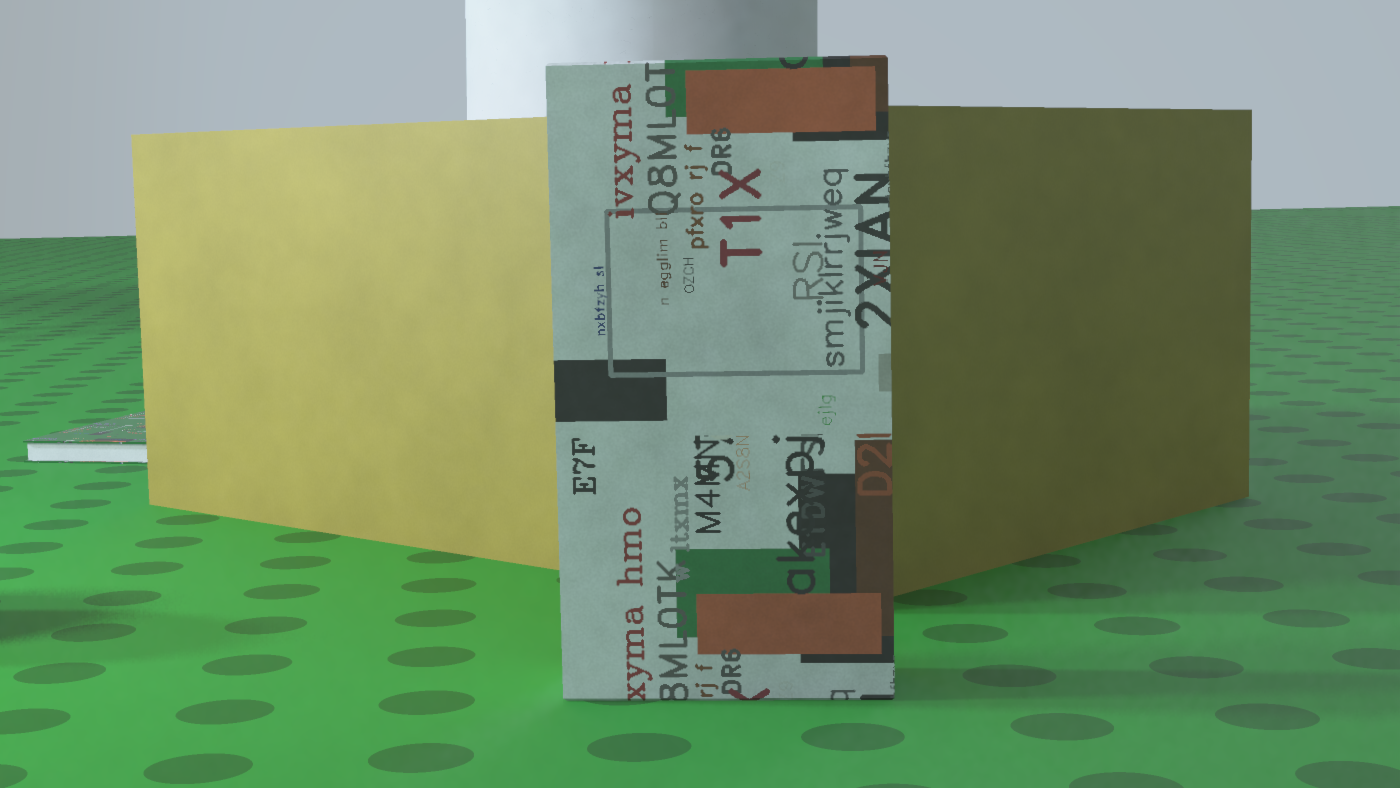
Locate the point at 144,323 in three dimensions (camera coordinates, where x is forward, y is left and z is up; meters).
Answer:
(0.958, 0.254, 0.032)

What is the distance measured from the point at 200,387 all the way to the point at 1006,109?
388 millimetres

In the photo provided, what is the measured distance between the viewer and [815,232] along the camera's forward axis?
1.892 feet

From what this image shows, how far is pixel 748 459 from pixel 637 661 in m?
0.066

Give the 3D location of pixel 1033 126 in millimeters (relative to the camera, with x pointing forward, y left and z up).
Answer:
(780, -124, 100)

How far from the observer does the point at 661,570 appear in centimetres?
59.0

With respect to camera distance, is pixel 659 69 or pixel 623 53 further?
pixel 623 53

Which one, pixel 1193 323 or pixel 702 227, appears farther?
pixel 1193 323

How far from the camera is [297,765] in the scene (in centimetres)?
53.8

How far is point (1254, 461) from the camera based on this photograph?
1032 millimetres

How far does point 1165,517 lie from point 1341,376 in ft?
1.950

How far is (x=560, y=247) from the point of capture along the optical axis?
0.582 m

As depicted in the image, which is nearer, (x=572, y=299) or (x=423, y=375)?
(x=572, y=299)

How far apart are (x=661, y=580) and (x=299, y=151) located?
0.355 metres

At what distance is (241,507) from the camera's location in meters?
0.922

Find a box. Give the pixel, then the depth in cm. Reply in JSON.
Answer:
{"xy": [723, 377], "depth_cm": 58.3}

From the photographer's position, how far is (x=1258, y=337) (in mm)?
1723

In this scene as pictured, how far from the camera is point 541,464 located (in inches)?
31.17
